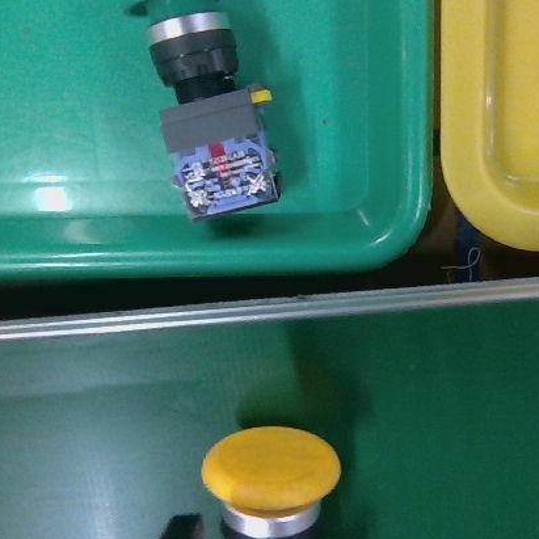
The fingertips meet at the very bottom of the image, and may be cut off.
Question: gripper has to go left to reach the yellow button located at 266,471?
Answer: yes

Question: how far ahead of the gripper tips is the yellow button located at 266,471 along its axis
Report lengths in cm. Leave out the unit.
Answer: 0.8

